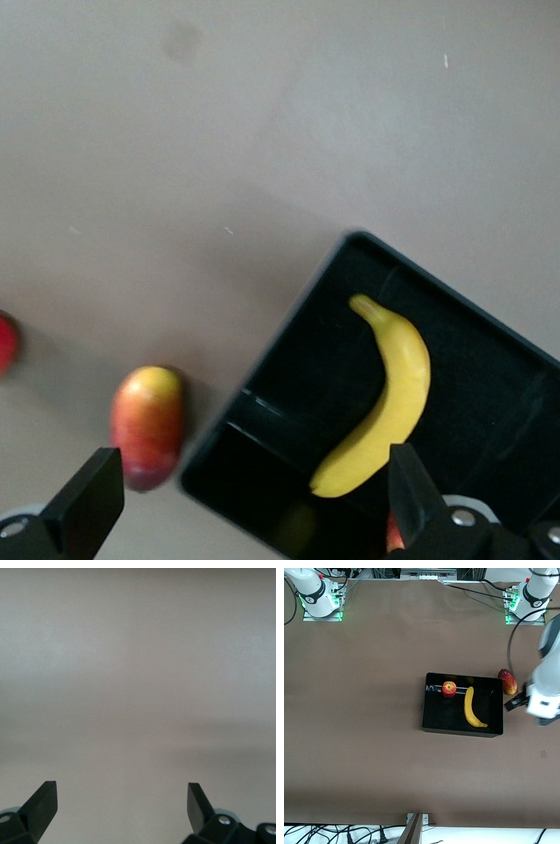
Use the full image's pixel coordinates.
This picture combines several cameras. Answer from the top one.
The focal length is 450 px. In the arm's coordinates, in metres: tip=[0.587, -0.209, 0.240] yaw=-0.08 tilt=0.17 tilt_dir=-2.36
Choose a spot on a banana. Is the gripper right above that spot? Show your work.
Banana: pixel (381, 403)
Where the gripper would land: (306, 294)
Gap right in the image ~ 0.068 m
Gap up in the image ~ -0.092 m
Image right, in the arm's axes = (cos(yaw), sin(yaw)) = (cos(-0.08), sin(-0.08)) = (0.997, -0.080)
Image up, in the arm's axes = (-sin(yaw), cos(yaw)) = (0.080, 0.997)
Move = gap right * image right + gap up * image up = 0.068 * (0.997, -0.080) + (-0.092) * (0.080, 0.997) = (0.060, -0.097) m
Target = tip + move = (0.587, -0.209) + (0.060, -0.097) = (0.647, -0.306) m
Length of the move = sqrt(0.060**2 + (-0.097)**2) = 0.114 m
Lined up (within 0.02 m)? 0.114 >= 0.02, so no
